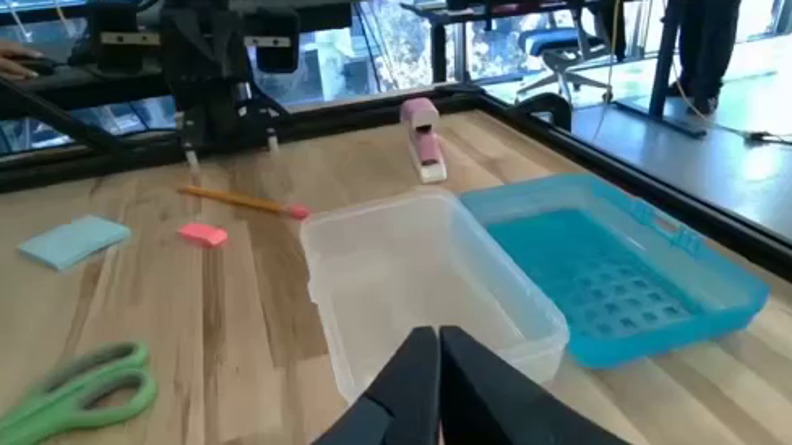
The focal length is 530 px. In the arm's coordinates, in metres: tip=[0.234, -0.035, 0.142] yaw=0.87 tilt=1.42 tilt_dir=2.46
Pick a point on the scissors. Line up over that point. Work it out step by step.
Scissors: at (55, 410)
Going straight down, the gripper lands: below the image
Error right in the image: about -0.221 m
Error up in the image: about 0.138 m
Image right, in the arm's axes = (cos(yaw), sin(yaw)) = (cos(0.87), sin(0.87)) = (0.645, 0.764)
Image up, in the arm's axes = (-sin(yaw), cos(yaw)) = (-0.764, 0.645)
Move = error right * image right + error up * image up = -0.221 * (0.645, 0.764) + 0.138 * (-0.764, 0.645) = (-0.248, -0.080) m
Target = tip + move = (0.234, -0.035) + (-0.248, -0.080) = (-0.014, -0.115) m
Length of the move = sqrt((-0.248)^2 + (-0.080)^2) = 0.261 m
Already lined up (within 0.02 m)? 0.261 >= 0.02, so no
